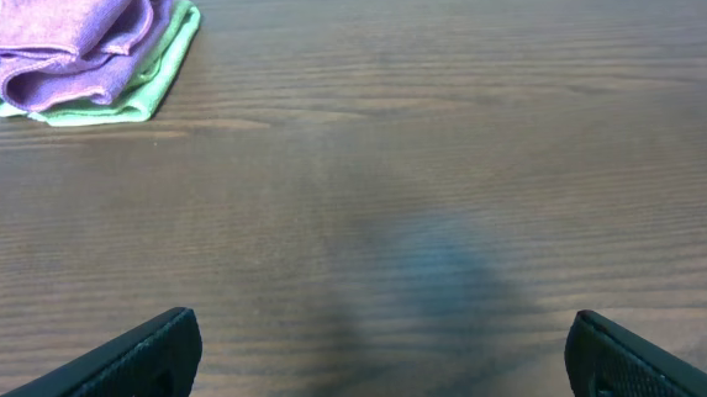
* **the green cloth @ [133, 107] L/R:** left
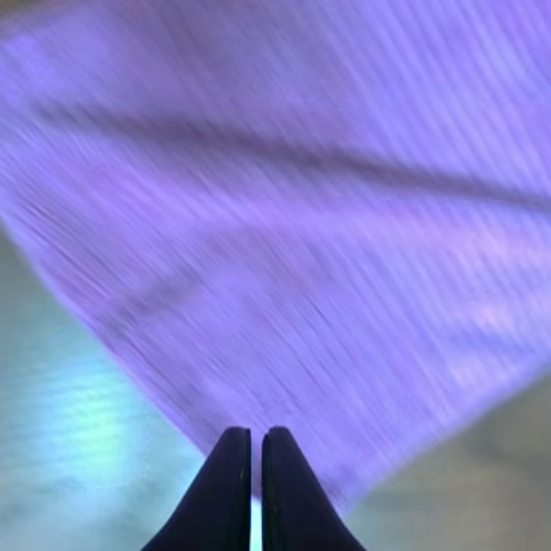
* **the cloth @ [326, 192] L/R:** right
